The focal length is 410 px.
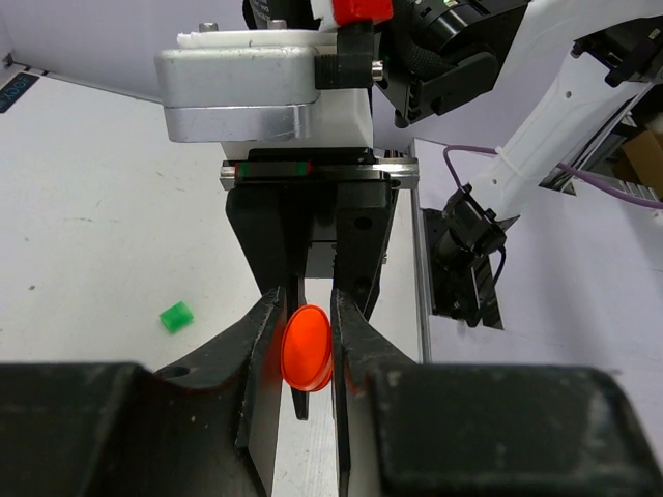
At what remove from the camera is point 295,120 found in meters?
0.107

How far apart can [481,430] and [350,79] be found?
0.098 meters

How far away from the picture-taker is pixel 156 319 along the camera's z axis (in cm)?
48.4

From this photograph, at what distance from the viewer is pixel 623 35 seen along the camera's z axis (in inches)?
13.36

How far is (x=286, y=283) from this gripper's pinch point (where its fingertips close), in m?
0.032

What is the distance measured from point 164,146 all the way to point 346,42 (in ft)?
2.021

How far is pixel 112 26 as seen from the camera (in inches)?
26.25

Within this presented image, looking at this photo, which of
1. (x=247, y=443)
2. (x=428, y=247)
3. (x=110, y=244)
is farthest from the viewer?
(x=428, y=247)

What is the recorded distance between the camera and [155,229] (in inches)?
21.93

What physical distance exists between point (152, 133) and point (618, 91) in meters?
0.627

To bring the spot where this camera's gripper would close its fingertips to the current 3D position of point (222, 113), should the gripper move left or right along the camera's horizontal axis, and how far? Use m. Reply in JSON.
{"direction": "left", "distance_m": 0.021}

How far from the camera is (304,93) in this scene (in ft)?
0.345

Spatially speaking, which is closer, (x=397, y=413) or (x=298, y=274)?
(x=397, y=413)

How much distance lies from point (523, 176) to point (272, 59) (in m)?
0.435

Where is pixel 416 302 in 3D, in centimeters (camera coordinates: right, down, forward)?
(13.5, 7.3, 58.8)

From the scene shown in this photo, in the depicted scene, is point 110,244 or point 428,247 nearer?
point 110,244

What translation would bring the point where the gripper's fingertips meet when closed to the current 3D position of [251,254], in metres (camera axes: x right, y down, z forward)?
(-0.025, -0.016, 0.020)

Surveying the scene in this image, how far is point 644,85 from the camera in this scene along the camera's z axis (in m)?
0.363

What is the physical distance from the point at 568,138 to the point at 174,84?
0.429 meters

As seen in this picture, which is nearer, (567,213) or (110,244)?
(110,244)

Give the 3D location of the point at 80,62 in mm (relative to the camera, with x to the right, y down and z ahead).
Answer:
(-435, -339, 719)

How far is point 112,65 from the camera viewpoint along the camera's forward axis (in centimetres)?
71.8

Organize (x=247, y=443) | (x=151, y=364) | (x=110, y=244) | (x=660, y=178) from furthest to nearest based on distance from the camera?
(x=660, y=178) → (x=110, y=244) → (x=151, y=364) → (x=247, y=443)

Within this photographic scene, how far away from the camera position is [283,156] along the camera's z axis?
160 mm

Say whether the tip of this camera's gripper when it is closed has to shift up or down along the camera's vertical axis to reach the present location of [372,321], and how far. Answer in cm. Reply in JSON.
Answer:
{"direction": "down", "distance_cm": 7.7}

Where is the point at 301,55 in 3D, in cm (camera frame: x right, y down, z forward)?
(-0.5, -4.9, 10.1)

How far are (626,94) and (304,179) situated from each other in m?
0.370
